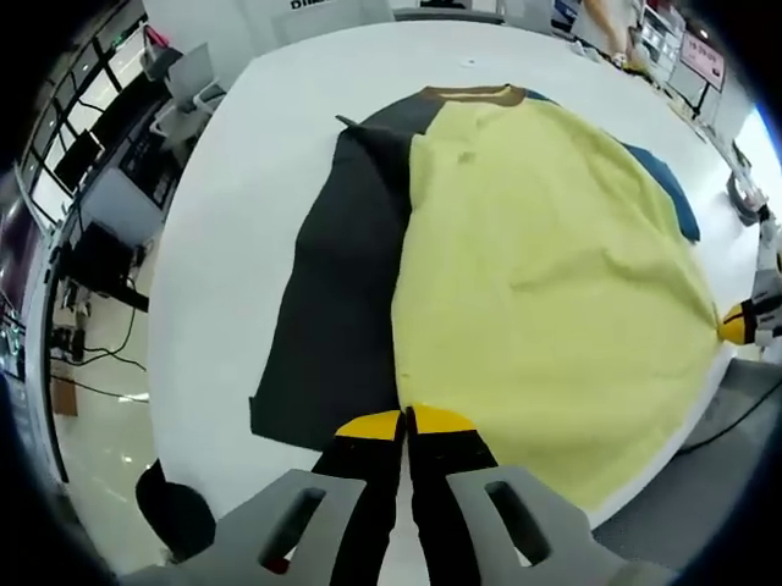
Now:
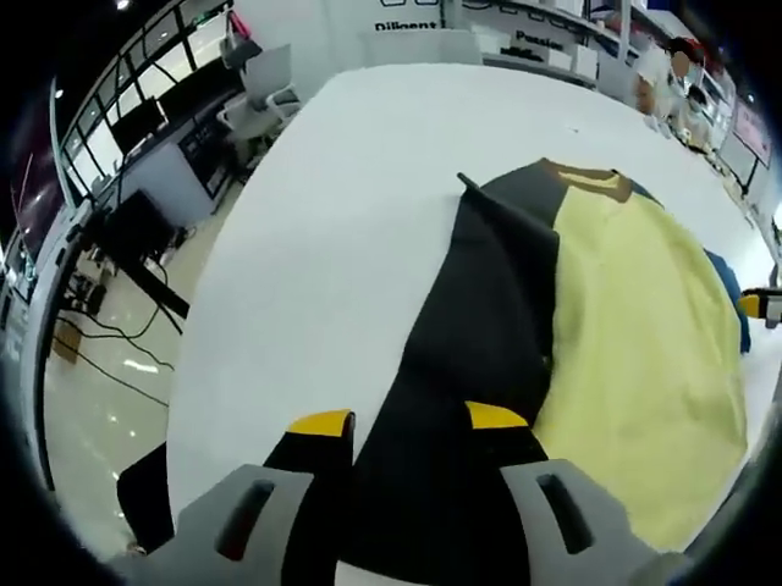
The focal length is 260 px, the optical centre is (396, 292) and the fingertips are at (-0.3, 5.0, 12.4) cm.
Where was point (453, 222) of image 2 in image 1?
[333, 154]
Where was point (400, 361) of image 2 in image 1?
[294, 258]
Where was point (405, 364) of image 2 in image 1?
[296, 259]
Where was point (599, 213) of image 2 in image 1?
[475, 115]
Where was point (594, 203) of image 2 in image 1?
[472, 109]
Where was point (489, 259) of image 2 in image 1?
[362, 174]
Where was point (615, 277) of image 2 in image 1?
[490, 161]
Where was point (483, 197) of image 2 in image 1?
[353, 127]
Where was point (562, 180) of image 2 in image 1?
[441, 99]
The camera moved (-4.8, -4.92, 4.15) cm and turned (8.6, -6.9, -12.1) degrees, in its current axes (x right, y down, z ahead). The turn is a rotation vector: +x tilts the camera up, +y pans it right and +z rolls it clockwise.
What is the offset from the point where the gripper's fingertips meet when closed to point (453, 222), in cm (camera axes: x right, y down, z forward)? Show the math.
In image 1: (333, 154)
Lens distortion: too large to triangulate
Estimated depth: about 18.9 cm
Right of the camera: about 4.3 cm
Down from the camera: about -5.3 cm
Offset = (right, down, depth) - fingertips = (4.3, -5.3, 18.9) - (-0.3, 5.0, 12.4) = (4.6, -10.3, 6.5) cm
Is that point where the fingertips would close? no
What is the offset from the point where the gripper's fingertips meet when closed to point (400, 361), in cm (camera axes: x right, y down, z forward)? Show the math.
In image 1: (294, 258)
Lens distortion: too large to triangulate
Estimated depth: about 14.0 cm
Right of the camera = (x - centre x) * depth / focal length = (400 - 396) * 14.0 / 260 = 0.2 cm
Down from the camera = (y - centre y) * depth / focal length = (361 - 292) * 14.0 / 260 = 3.7 cm
Offset = (right, down, depth) - fingertips = (0.2, 3.7, 14.0) - (-0.3, 5.0, 12.4) = (0.5, -1.3, 1.6) cm
Is that point where the fingertips would close? no
